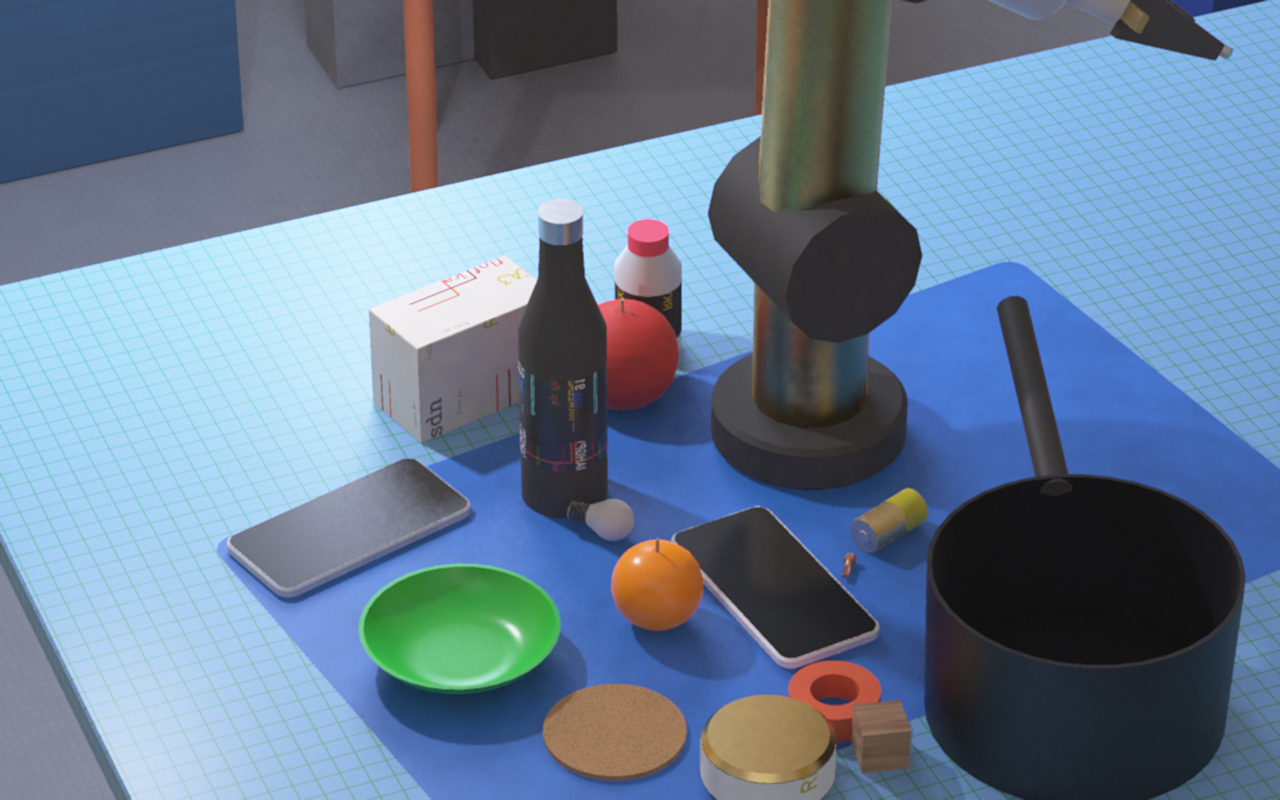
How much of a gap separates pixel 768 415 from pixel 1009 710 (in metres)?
0.387

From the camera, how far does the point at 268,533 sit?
9.166 feet

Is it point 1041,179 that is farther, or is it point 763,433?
point 1041,179

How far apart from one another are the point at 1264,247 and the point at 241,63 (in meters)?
1.843

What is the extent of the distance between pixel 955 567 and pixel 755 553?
0.171 m

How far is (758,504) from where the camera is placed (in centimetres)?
283.4

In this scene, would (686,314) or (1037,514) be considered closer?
(1037,514)

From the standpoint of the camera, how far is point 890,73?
183.04 inches

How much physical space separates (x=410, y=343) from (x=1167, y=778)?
62.5cm

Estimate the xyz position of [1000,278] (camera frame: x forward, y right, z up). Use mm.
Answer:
(3062, 268, 90)

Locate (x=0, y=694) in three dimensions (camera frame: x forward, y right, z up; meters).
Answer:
(3.752, -0.584, -0.269)

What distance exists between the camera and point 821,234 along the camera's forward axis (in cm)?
272.8

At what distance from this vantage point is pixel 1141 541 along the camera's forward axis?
2.680m

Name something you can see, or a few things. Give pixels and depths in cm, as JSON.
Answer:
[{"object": "bottle", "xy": [562, 373], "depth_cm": 275.1}, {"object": "bolt", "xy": [849, 563], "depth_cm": 276.9}]

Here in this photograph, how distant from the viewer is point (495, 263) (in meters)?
2.932

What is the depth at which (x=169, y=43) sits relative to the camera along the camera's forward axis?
174.99 inches

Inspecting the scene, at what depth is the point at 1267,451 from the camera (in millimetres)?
2884

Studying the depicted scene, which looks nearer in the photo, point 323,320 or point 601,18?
point 323,320
